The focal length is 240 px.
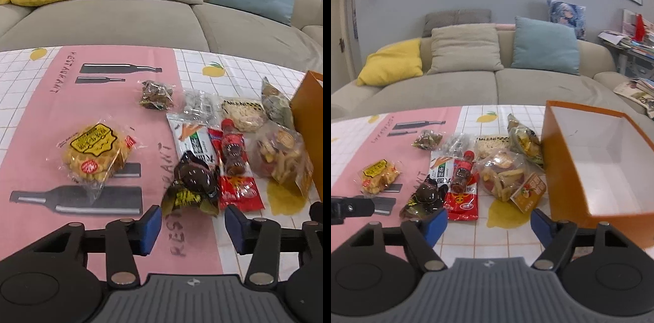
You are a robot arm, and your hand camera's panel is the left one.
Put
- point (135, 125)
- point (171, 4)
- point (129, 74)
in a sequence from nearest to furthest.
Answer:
1. point (135, 125)
2. point (129, 74)
3. point (171, 4)

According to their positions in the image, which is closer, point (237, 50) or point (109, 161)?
point (109, 161)

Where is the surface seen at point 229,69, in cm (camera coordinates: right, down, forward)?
(16.0, -22.3, 51.8)

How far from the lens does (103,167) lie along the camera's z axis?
0.271 meters

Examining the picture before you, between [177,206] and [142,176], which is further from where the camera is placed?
[142,176]

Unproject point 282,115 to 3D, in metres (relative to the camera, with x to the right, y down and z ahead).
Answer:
(0.193, -0.074, 0.336)

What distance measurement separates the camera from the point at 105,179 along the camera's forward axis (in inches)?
10.80

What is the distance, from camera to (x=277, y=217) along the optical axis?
0.926 ft

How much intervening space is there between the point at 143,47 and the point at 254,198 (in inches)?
17.61

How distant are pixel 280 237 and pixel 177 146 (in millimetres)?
259

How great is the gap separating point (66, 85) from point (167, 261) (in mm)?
354

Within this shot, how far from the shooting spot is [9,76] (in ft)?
1.354

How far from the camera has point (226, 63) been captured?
0.534m

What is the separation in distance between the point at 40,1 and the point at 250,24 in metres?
0.874

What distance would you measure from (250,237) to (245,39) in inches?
29.81

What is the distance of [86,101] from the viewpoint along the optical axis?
38.1 cm

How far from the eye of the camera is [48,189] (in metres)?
0.272

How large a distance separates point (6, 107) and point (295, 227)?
51.1cm

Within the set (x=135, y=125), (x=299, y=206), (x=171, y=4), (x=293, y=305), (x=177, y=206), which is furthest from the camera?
(x=171, y=4)

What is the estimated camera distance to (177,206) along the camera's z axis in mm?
256

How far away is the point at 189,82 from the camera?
45.6cm

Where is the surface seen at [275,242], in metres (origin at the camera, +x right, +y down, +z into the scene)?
(0.041, 0.031, 0.076)

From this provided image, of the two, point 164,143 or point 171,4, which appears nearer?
point 164,143
